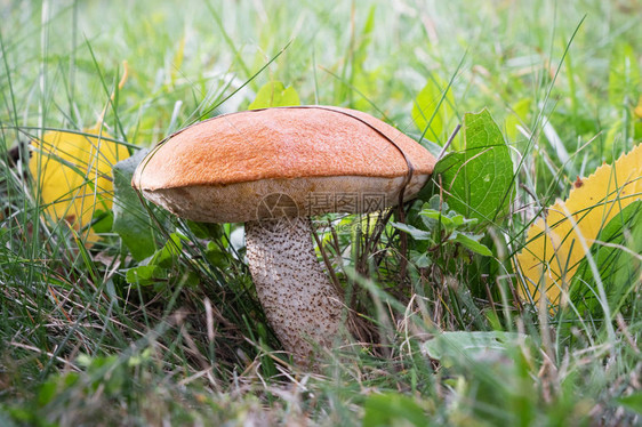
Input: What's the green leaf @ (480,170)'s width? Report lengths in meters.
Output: Best guess: 0.032 m.
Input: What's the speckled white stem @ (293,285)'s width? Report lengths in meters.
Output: Best guess: 0.029 m.
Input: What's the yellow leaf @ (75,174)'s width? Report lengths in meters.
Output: Best guess: 0.047 m.
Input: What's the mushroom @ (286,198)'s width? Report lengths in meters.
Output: Best guess: 0.104 m.
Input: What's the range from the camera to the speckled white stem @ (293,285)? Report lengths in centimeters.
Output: The speckled white stem @ (293,285) sits about 33.9 cm away.
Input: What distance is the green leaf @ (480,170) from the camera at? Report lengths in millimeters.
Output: It's 343 mm away.
